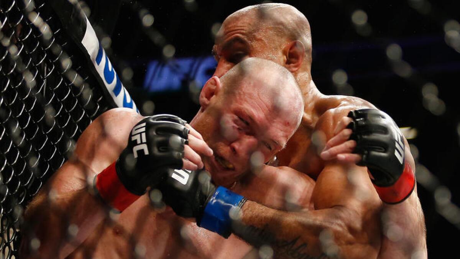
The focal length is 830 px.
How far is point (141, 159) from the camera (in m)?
1.433
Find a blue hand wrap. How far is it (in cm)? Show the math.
Position in the image: (220, 211)
Edges: (211, 231), (230, 190)
Size in the image = sqrt((230 - 211)^2 + (231 - 190)^2) = 45 px
Physical size: about 8.2 cm
Distance from the camera = focal length * physical size / size in the image = 830 * 8.2 / 45 = 151.2 cm
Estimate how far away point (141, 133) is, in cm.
145.2
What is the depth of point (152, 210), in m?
1.662
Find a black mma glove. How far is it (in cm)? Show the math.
Position in the image: (143, 159)
Edges: (105, 201), (181, 119)
Size in the image = sqrt((181 - 105)^2 + (201 - 119)^2) = 112 px
Physical size: about 19.4 cm
Distance from the camera = focal length * physical size / size in the image = 830 * 19.4 / 112 = 143.8 cm
